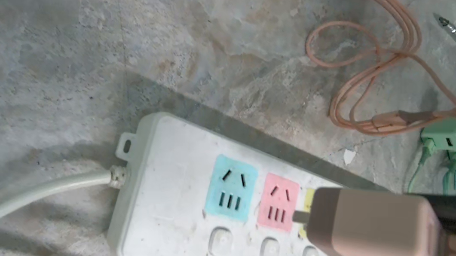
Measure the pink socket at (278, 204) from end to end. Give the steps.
True span ≈ 3.4 cm
Edges: (273, 228), (284, 178)
Apparent span = √((284 − 273)² + (228 − 178)²) = 51 px
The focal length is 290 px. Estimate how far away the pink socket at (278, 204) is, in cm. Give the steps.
Depth = focal length × true span / apparent span = 290 × 3.4 / 51 = 19.3 cm
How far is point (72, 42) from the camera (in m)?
0.164
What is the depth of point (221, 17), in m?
0.217
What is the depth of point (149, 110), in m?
0.187
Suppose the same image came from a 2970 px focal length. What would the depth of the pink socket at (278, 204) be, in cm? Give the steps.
Depth = focal length × true span / apparent span = 2970 × 3.4 / 51 = 198.0 cm
